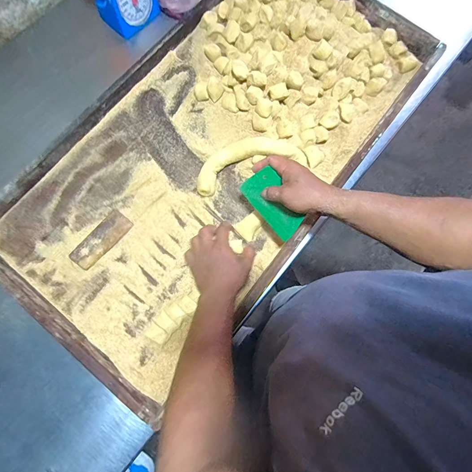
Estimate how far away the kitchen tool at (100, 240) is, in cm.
56.1
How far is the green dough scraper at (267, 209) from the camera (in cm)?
50.2
